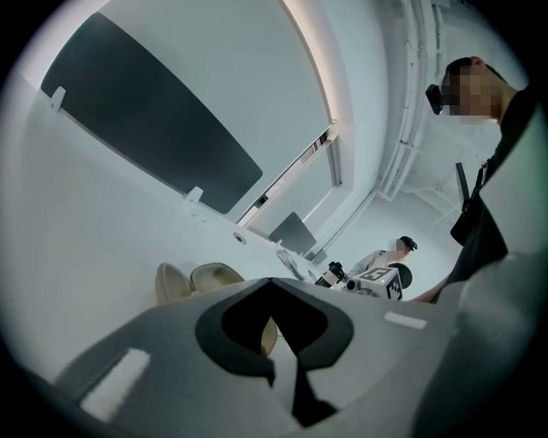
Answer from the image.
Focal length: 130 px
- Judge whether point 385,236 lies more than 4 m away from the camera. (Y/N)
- N
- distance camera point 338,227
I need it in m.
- Approximately 2.10 m.
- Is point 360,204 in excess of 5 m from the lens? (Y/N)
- N
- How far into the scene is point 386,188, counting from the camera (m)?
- Around 2.05 m.
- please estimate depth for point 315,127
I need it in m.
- About 0.75 m.
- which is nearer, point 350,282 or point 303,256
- Point 350,282, I think.
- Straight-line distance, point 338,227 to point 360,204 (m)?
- Looks like 0.74 m.
